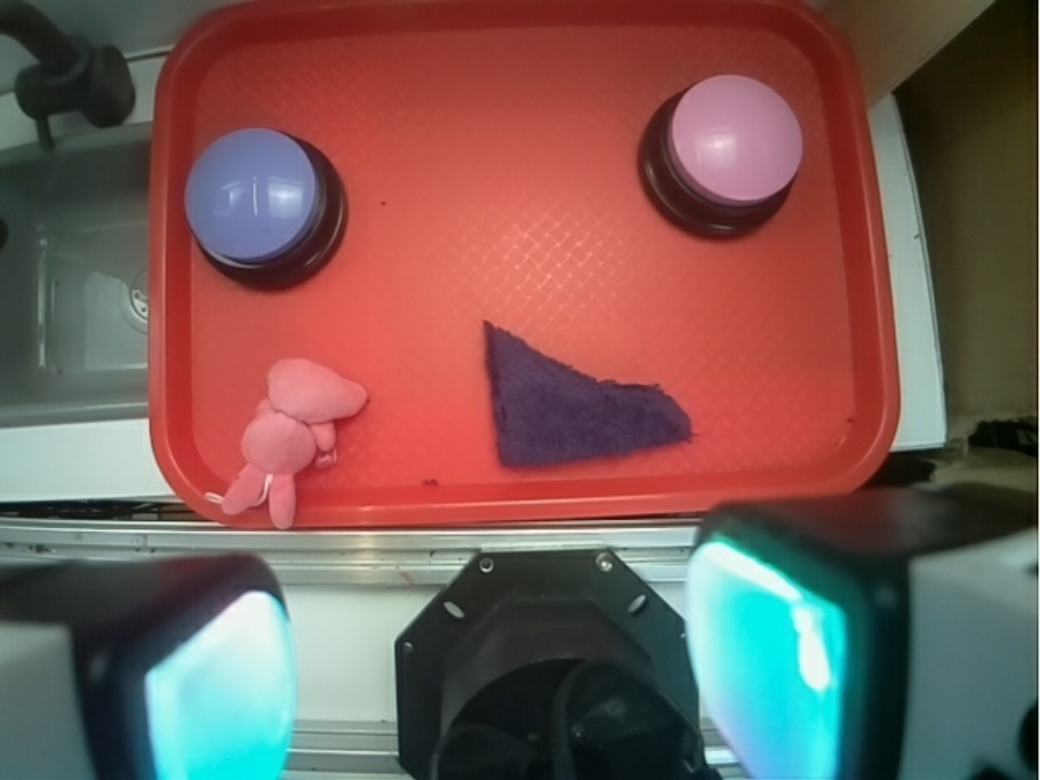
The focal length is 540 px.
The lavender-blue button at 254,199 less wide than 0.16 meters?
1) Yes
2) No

1)

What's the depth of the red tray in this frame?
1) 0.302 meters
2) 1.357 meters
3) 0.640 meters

1)

